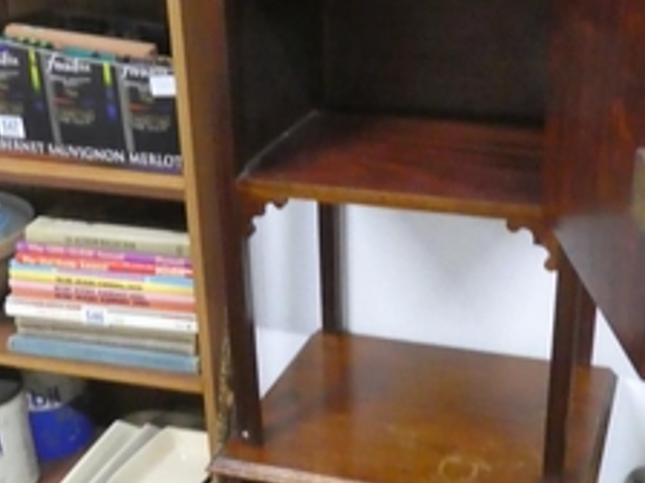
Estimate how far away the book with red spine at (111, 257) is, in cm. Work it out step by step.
Endpoints: (15, 251), (192, 270)
Real span ≈ 25.3 cm
Apparent span = √((192 - 15)² + (270 - 251)²) = 178 px
Focal length ≈ 990 px
Distance = focal length × real span / apparent span = 990 × 25.3 / 178 = 140.7 cm
